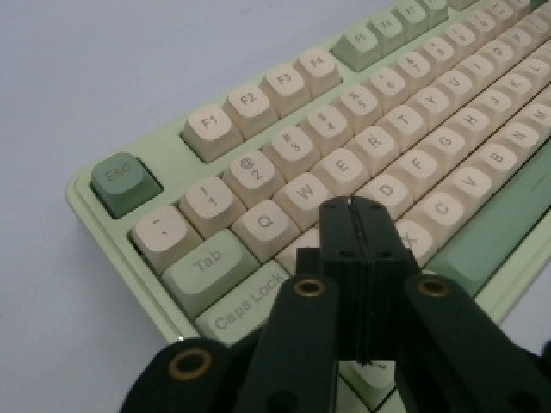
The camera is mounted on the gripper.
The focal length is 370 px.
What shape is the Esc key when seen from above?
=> It is roughly square with rounded corners.
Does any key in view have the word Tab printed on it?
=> Yes, one of the keys is labelled Tab.
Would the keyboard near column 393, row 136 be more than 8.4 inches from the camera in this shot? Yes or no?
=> No.
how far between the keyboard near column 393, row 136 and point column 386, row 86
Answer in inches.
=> Approximately 1.0 inches.
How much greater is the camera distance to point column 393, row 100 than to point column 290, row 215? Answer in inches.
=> Approximately 1.0 inches.
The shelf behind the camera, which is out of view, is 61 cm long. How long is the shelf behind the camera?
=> 61 cm
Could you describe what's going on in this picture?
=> A keyboard with cream and green keys sits at an angle on a plain, pale surface. A black gripper reaches in from the bottom of the view, covering some of the keys.
